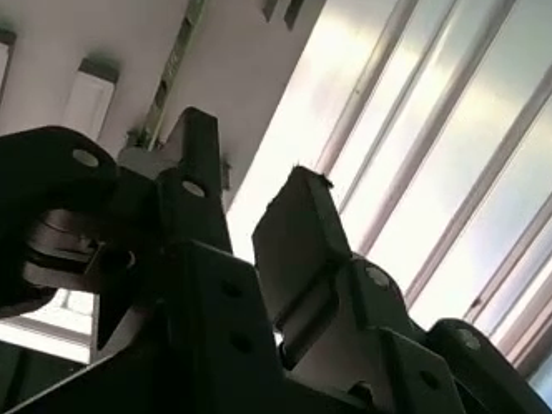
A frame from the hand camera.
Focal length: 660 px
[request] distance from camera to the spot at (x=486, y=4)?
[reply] Approx. 298 mm
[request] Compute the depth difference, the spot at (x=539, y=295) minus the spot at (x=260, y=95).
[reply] Approx. 80 mm
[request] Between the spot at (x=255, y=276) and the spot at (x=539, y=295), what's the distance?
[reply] Approx. 324 mm
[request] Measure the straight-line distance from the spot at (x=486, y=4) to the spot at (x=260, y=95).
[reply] Approx. 106 mm
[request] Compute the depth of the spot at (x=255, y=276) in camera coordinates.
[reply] Approx. 99 mm
